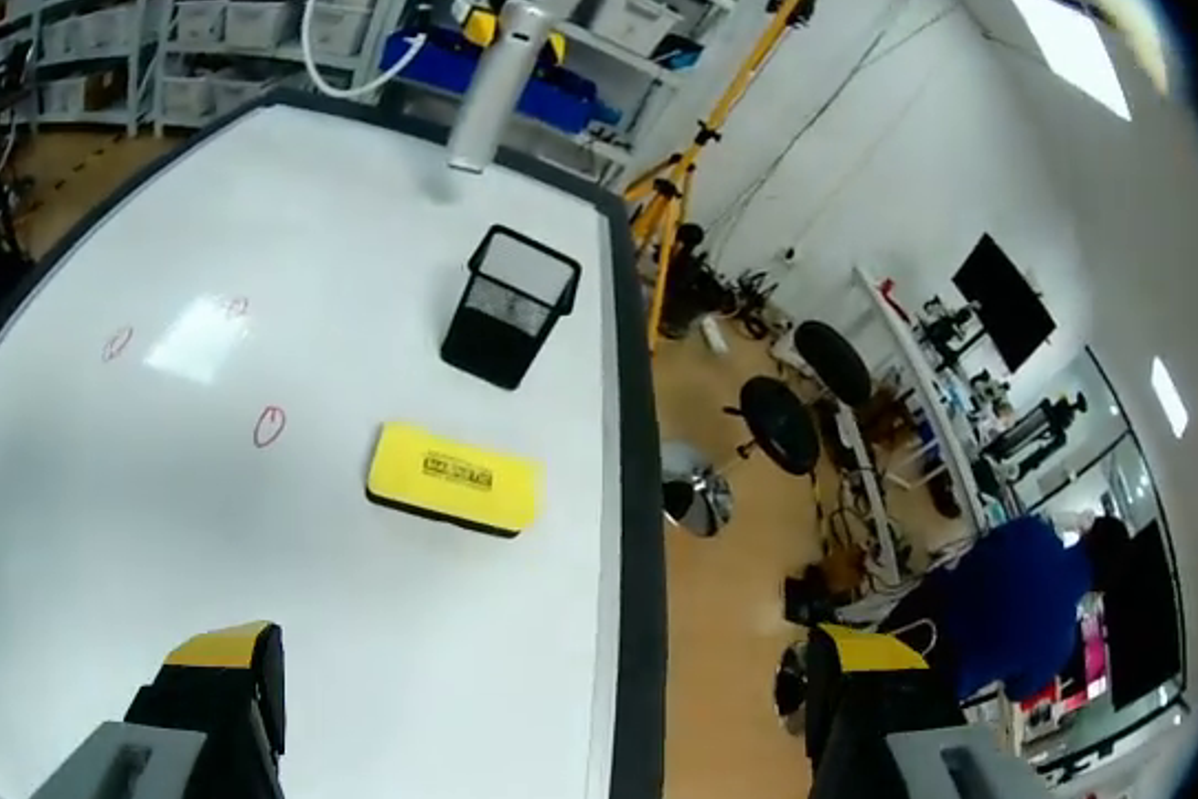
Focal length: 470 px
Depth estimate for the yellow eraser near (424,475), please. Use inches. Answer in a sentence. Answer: The yellow eraser near (424,475) lies at roughly 11.2 in from the camera.
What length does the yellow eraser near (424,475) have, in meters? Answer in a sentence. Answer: The length of the yellow eraser near (424,475) is about 0.112 m.
